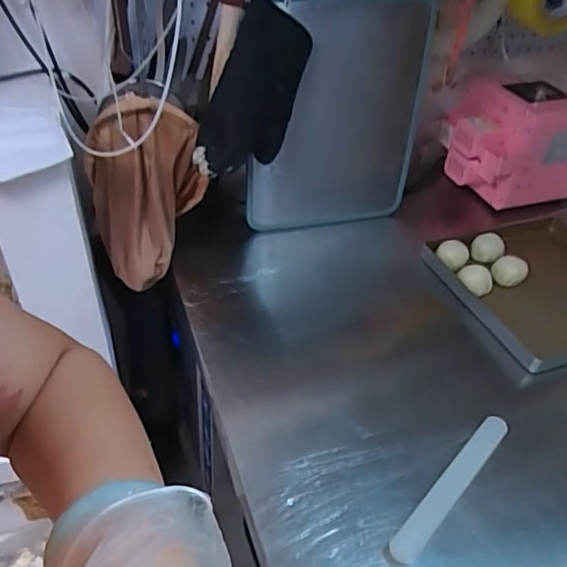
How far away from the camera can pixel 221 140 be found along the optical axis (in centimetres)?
74.4

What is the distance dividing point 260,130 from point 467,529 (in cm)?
55.2

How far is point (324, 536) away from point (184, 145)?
562 mm

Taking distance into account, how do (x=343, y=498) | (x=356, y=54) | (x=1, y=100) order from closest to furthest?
(x=343, y=498) < (x=1, y=100) < (x=356, y=54)

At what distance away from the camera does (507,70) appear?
3.550 feet

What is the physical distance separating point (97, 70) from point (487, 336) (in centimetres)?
71.6

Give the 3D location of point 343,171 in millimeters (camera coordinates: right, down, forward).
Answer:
(103, -192, 986)

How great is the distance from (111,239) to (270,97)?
13.51 inches

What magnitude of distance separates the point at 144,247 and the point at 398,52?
19.13 inches

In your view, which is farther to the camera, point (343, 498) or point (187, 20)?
point (187, 20)

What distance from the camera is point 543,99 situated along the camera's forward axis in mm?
978

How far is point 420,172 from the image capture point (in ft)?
3.806

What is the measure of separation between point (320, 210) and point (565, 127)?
423 millimetres

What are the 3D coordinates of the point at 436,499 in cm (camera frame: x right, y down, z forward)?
(16.5, 23.5, 58.1)

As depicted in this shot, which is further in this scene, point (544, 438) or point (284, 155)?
point (284, 155)

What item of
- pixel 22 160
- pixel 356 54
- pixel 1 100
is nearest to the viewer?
pixel 22 160

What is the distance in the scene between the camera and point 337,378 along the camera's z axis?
1.188m

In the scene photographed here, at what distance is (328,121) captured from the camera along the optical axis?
921 millimetres

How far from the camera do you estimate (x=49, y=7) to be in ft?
2.654

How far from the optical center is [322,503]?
0.571 m

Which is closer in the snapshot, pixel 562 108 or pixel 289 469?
pixel 289 469

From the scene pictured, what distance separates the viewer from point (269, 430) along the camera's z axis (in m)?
1.236

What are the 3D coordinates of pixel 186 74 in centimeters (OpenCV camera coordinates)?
(-16.8, -34.9, 94.9)
